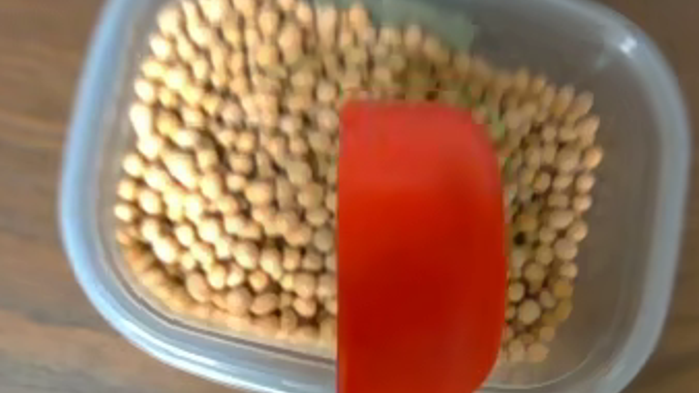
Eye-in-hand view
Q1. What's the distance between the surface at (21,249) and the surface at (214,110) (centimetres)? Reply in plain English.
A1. The surface at (21,249) and the surface at (214,110) are 9.5 cm apart.

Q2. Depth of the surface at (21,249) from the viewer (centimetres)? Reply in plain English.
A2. The estimated depth of the surface at (21,249) from the camera is 22.1 cm.

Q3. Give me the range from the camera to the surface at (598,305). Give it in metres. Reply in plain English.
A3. Measured from the camera, the surface at (598,305) is 0.190 m away.

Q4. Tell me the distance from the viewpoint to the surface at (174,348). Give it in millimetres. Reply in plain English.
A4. The surface at (174,348) lies at roughly 156 mm from the camera.

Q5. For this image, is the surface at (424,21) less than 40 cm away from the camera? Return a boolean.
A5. True

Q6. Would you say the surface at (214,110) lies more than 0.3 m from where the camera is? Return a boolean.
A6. False

